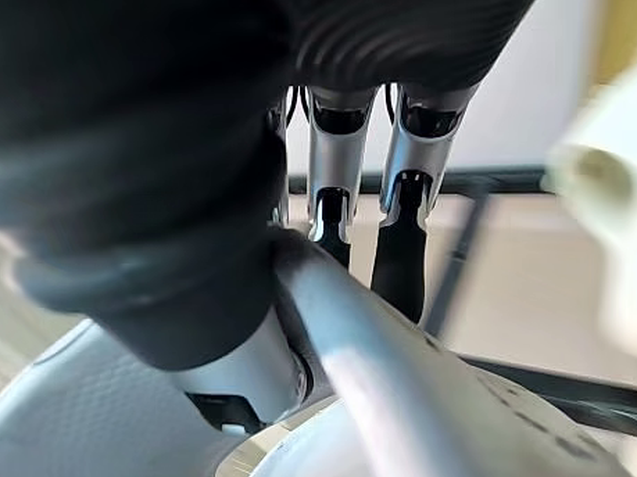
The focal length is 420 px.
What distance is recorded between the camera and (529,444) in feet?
0.203

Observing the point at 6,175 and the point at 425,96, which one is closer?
the point at 6,175

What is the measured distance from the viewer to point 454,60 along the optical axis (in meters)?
0.073

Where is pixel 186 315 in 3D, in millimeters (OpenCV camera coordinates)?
(-21, 12, 63)

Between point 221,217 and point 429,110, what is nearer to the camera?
point 221,217

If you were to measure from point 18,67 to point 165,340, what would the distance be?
4.2cm

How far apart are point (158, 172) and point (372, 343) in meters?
0.042

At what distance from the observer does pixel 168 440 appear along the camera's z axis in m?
0.082

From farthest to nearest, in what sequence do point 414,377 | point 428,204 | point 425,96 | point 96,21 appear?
1. point 428,204
2. point 425,96
3. point 414,377
4. point 96,21

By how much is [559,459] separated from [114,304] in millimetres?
70

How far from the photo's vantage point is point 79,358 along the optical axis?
0.077m

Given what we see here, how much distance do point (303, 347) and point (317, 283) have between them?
0.050 ft

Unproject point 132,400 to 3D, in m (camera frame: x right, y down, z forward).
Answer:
(-0.036, 0.031, 0.077)

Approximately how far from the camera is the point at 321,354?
7.1 centimetres

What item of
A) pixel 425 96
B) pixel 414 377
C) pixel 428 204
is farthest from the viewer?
pixel 428 204

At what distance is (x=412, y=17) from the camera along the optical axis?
0.058m

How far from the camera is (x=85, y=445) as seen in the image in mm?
76

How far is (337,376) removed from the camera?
6.7 cm

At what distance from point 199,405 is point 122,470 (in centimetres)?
2.2

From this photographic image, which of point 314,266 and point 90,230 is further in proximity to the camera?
point 314,266

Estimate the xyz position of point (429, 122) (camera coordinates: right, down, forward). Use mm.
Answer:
(33, -34, 127)

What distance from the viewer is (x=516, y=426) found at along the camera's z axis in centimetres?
6.5
